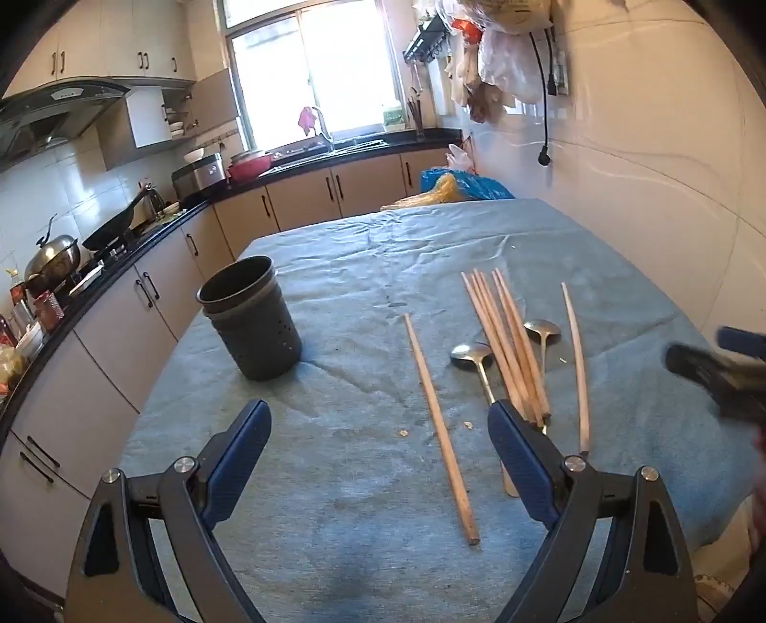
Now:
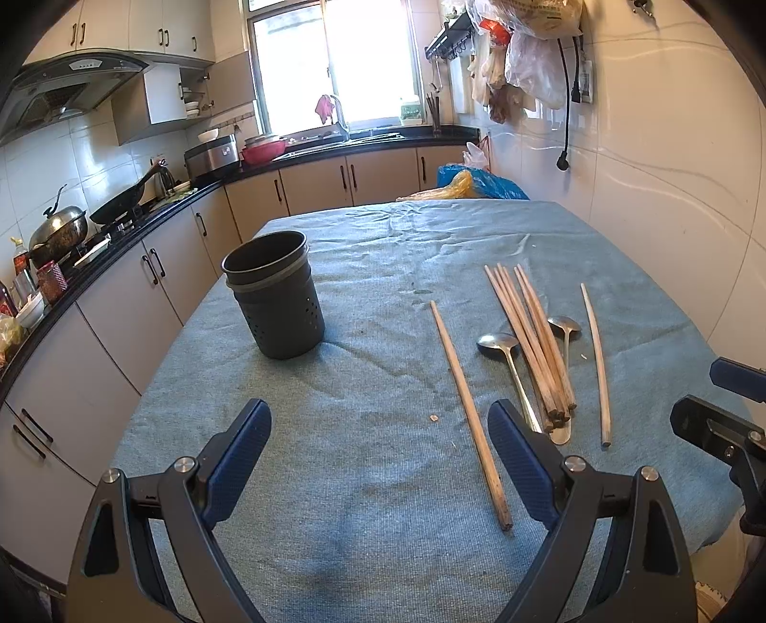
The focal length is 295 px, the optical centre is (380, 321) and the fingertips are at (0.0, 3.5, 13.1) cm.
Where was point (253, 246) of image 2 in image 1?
[226, 273]
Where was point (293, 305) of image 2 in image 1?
[266, 329]
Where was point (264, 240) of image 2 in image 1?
[236, 267]
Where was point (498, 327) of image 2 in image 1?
[472, 336]
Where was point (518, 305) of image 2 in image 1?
[493, 311]
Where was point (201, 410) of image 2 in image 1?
[189, 432]
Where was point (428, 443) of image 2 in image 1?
[397, 458]
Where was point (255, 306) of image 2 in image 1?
[231, 332]
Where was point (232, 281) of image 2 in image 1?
[208, 310]
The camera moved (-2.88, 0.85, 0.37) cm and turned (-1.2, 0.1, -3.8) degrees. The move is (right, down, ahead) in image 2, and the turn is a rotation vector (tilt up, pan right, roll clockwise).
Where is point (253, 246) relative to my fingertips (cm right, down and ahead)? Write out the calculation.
Same point in image 1: (226, 273)
Lens distortion: too large to triangulate
Estimated depth ≈ 26.4 cm
Right of the camera ≈ -12.5 cm
Down from the camera ≈ -7.3 cm
Offset = (right, down, depth) − fingertips = (-12.5, -7.3, 26.4) − (0.0, 3.5, 13.1) = (-12.5, -10.8, 13.3) cm
Between the fingers? no
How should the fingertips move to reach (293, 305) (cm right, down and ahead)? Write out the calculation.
Same point in image 1: (266, 329)
Lens distortion: too large to triangulate
Estimated depth ≈ 24.6 cm
Right of the camera ≈ -7.5 cm
Down from the camera ≈ -1.3 cm
Offset = (right, down, depth) − fingertips = (-7.5, -1.3, 24.6) − (0.0, 3.5, 13.1) = (-7.5, -4.8, 11.5) cm
Between the fingers? no
